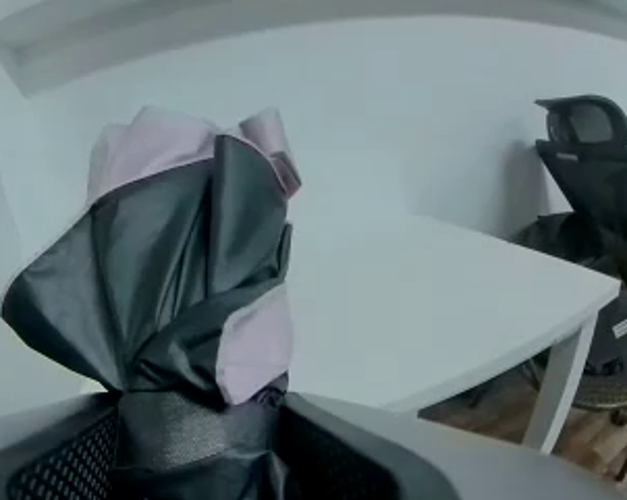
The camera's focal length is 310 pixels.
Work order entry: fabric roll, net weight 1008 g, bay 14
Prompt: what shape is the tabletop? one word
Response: Rectangular

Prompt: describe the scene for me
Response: A bundle of dark, shiny fabric with pale pink edges, probably a folded umbrella, is right in front of the camera between the gripper's dark jaws. Behind it is a white table against a pale wall. A black mesh office chair stands on the right, on a wood-look floor.

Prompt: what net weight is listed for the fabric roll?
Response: The listed net weight is 1008 g.

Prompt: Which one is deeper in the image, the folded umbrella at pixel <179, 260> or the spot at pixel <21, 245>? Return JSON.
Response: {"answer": "spot at pixel <21, 245>"}

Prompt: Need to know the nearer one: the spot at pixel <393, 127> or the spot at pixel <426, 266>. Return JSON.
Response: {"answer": "spot at pixel <426, 266>"}

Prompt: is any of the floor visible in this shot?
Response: Yes, at lower right.

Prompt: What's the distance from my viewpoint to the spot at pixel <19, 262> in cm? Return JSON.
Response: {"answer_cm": 47}

